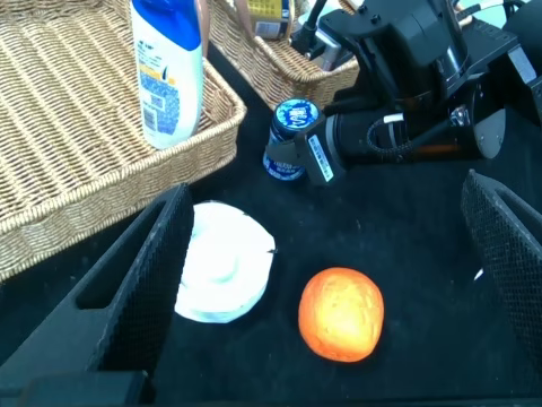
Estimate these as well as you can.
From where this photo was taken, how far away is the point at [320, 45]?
266 millimetres.
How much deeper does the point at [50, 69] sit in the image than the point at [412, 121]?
166 millimetres.
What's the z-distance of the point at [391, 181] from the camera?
442 millimetres.
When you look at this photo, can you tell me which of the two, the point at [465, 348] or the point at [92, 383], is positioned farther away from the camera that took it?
The point at [465, 348].
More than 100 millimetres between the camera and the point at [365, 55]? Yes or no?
Yes.
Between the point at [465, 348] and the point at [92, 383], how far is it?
376 millimetres.
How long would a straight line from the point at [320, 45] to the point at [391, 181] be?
228 millimetres.
